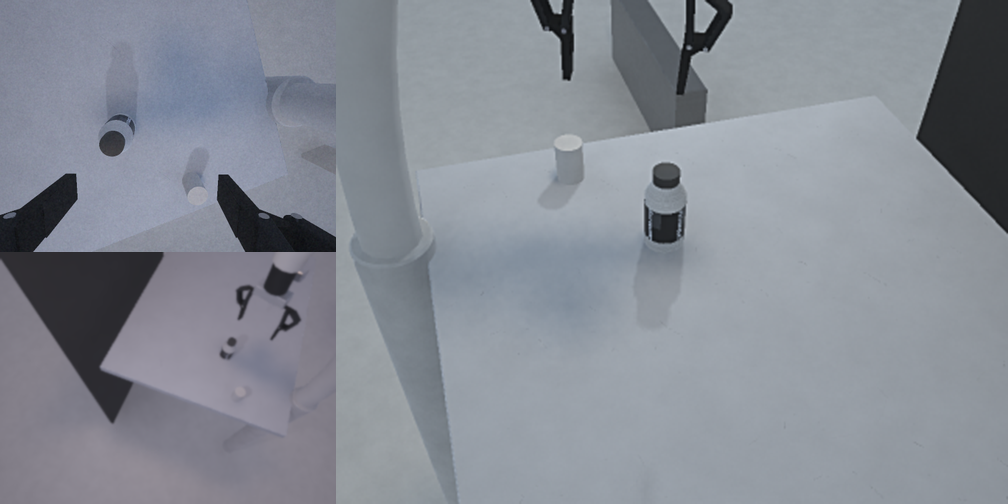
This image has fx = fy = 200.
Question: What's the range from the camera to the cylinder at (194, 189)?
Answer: 12.8 inches

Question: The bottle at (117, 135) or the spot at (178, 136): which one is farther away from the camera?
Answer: The spot at (178, 136)

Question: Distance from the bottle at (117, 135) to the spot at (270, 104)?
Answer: 10.4 inches

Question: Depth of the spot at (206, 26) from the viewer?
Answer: 12.6 inches

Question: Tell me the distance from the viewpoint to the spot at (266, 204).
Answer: 60.1 inches

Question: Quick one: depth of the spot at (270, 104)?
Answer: 13.6 inches

